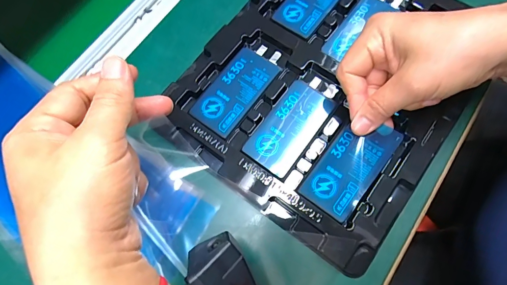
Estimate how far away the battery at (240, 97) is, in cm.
29.0
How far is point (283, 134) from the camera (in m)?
0.275
